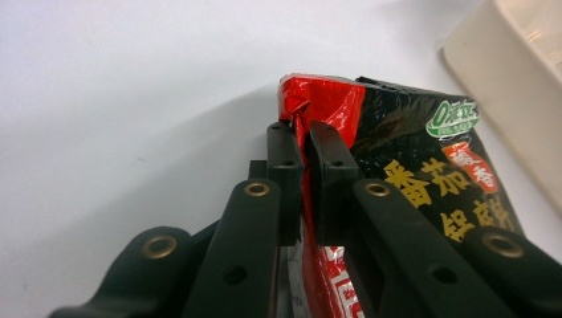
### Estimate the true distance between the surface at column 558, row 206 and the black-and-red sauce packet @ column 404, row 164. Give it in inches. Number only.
6.2

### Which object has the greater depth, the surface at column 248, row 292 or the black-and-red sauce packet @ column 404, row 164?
black-and-red sauce packet @ column 404, row 164

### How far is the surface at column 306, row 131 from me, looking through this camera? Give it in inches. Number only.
4.1

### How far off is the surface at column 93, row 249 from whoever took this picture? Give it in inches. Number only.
4.0

